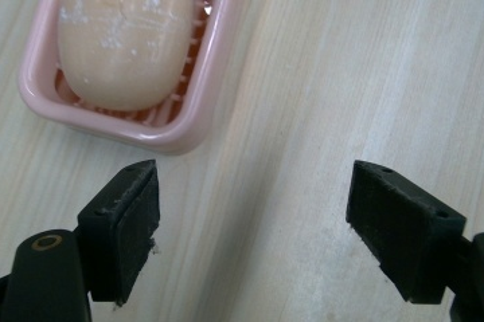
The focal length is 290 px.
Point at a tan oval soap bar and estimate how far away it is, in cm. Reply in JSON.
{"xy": [124, 36], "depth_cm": 11.7}
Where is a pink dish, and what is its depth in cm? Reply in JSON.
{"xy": [166, 129], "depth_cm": 12.5}
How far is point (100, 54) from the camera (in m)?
0.118
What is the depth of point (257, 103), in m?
0.158
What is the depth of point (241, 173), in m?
0.156
